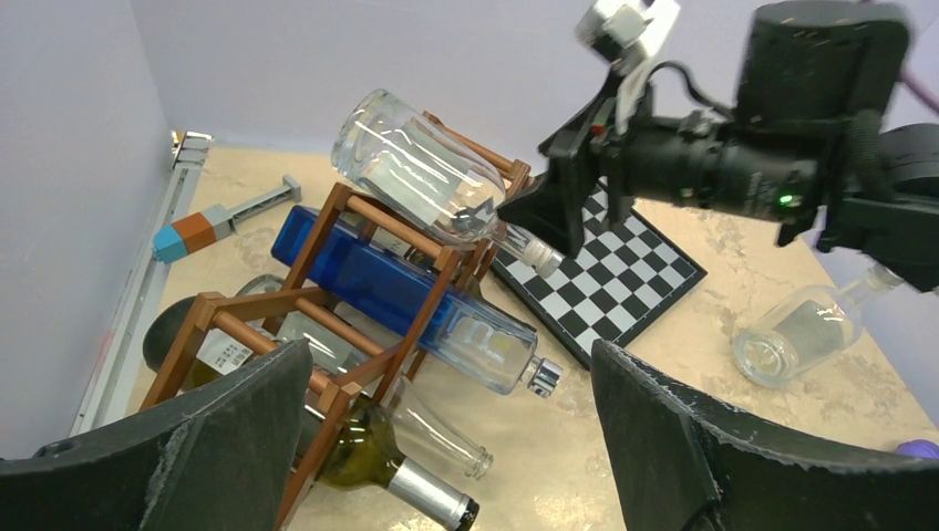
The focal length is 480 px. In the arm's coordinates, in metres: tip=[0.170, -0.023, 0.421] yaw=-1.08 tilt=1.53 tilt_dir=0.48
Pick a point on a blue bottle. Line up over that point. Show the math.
Blue bottle: pixel (477, 337)
Going straight down, the gripper lands: below the picture
Error right in the picture: about 0.065 m
Error up in the picture: about 0.158 m
Picture right, in the arm's axes = (cos(yaw), sin(yaw)) = (cos(-1.08), sin(-1.08)) = (0.471, -0.882)
Picture up, in the arm's axes = (-sin(yaw), cos(yaw)) = (0.882, 0.471)
Move = error right * picture right + error up * picture up = 0.065 * (0.471, -0.882) + 0.158 * (0.882, 0.471) = (0.170, 0.017) m
Target = tip + move = (0.170, -0.023) + (0.170, 0.017) = (0.340, -0.006) m
Distance to move = sqrt(0.170^2 + 0.017^2) = 0.171 m
Lined up to begin with (within 0.02 m)? 0.171 >= 0.02, so no
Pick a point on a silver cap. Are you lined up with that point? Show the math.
Silver cap: pixel (549, 371)
Going straight down, the gripper lands: below the picture
Error right in the picture: about 0.137 m
Error up in the picture: about 0.135 m
Picture right, in the arm's axes = (cos(yaw), sin(yaw)) = (cos(-1.08), sin(-1.08)) = (0.471, -0.882)
Picture up, in the arm's axes = (-sin(yaw), cos(yaw)) = (0.882, 0.471)
Move = error right * picture right + error up * picture up = 0.137 * (0.471, -0.882) + 0.135 * (0.882, 0.471) = (0.184, -0.057) m
Target = tip + move = (0.170, -0.023) + (0.184, -0.057) = (0.354, -0.080) m
Distance to move = sqrt(0.184^2 + (-0.057)^2) = 0.193 m
Lined up (within 0.02 m)? 0.193 >= 0.02, so no
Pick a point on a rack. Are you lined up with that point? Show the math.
Rack: pixel (219, 312)
Going straight down, the gripper lands: below the picture
Error right in the picture: about -0.133 m
Error up in the picture: about 0.107 m
Picture right, in the arm's axes = (cos(yaw), sin(yaw)) = (cos(-1.08), sin(-1.08)) = (0.471, -0.882)
Picture up, in the arm's axes = (-sin(yaw), cos(yaw)) = (0.882, 0.471)
Move = error right * picture right + error up * picture up = -0.133 * (0.471, -0.882) + 0.107 * (0.882, 0.471) = (0.032, 0.168) m
Target = tip + move = (0.170, -0.023) + (0.032, 0.168) = (0.202, 0.145) m
Distance to move = sqrt(0.032^2 + 0.168^2) = 0.171 m
Lined up (within 0.02 m)? 0.171 >= 0.02, so no
